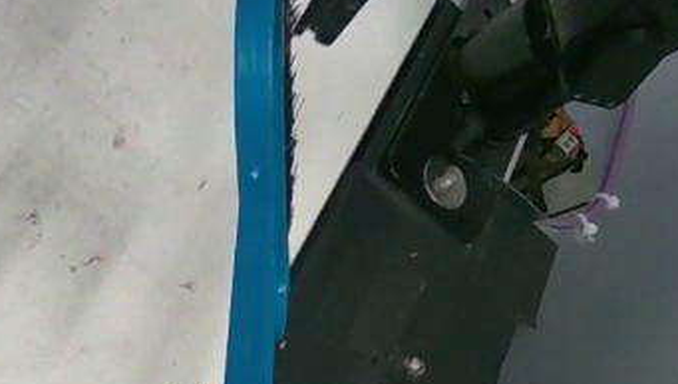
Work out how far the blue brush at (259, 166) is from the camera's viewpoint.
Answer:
about 6.8 in
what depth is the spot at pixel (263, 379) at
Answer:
about 5.6 in
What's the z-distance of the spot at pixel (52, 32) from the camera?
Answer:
about 14.9 in
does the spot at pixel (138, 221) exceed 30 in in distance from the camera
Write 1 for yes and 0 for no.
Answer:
0
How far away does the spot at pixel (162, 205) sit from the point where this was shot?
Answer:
about 14.9 in
